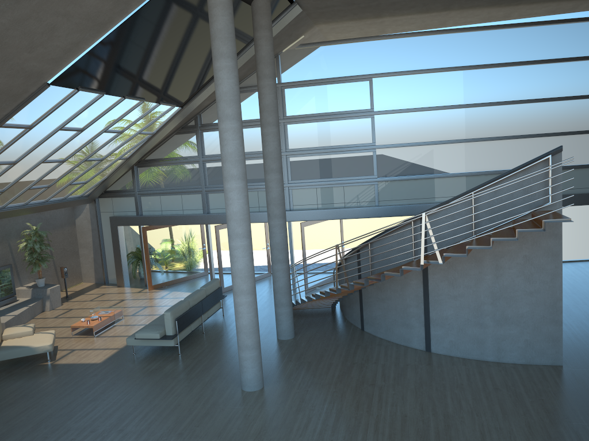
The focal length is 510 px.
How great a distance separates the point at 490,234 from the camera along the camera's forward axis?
8.54 m

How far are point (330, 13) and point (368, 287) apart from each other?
6670mm

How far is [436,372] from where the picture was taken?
337 inches

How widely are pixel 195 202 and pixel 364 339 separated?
714 cm

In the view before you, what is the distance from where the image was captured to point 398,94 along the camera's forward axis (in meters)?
13.4

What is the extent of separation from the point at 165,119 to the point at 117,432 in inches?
327

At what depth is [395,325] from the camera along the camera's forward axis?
9.92 meters

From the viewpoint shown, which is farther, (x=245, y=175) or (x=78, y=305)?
(x=78, y=305)

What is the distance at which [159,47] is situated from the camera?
30.8ft

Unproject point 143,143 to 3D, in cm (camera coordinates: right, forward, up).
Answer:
(-418, 1411, 214)

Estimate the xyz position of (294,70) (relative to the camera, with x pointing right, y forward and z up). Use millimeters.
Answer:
(8, 13780, 4064)

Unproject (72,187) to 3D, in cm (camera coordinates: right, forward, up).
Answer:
(-621, 1424, 92)

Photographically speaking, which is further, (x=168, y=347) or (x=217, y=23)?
(x=168, y=347)

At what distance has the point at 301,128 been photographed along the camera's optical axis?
14.0 m

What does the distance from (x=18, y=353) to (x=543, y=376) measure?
958 centimetres

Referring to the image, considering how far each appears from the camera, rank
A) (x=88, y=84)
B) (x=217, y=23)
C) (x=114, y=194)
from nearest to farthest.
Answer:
1. (x=217, y=23)
2. (x=88, y=84)
3. (x=114, y=194)

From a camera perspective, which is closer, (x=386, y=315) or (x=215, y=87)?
(x=215, y=87)

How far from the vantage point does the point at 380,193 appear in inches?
544

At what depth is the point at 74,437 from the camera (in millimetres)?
7293

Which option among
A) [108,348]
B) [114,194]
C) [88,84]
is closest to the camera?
[88,84]

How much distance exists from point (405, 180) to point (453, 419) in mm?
7657

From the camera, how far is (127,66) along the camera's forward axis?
9.38m

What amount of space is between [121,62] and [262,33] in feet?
8.83
